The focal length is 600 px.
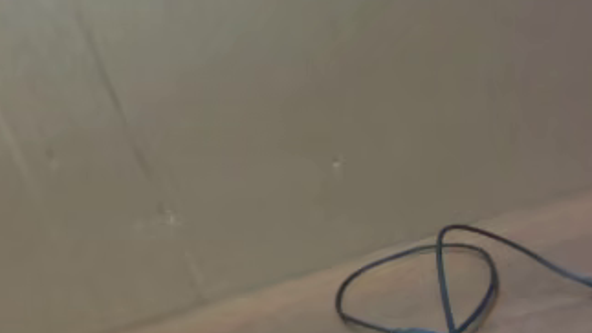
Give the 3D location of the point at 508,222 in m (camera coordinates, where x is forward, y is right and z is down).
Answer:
(0.654, 0.210, 0.056)

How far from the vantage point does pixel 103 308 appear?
0.697m

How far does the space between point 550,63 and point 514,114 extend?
0.058 meters

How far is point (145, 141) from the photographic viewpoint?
63.7 centimetres

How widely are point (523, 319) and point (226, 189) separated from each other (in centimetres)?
30.7

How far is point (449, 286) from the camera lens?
58.2 cm

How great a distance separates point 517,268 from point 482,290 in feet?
0.139

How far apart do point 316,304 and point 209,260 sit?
0.444 ft

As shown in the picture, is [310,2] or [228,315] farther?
[228,315]

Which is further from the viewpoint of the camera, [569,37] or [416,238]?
[416,238]

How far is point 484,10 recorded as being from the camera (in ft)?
1.999

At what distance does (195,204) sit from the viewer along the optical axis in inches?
26.01

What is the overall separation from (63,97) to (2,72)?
74mm

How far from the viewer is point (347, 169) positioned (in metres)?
0.655

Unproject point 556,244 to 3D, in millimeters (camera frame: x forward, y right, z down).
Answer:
(594, 231, 70)

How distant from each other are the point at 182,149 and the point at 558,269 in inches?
14.36

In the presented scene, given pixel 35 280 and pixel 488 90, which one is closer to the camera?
pixel 488 90

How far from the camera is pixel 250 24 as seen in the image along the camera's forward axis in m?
0.604

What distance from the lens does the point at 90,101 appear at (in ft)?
2.037

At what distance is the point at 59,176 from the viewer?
645 mm

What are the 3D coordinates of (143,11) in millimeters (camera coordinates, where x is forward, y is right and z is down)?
(595, -157, -160)
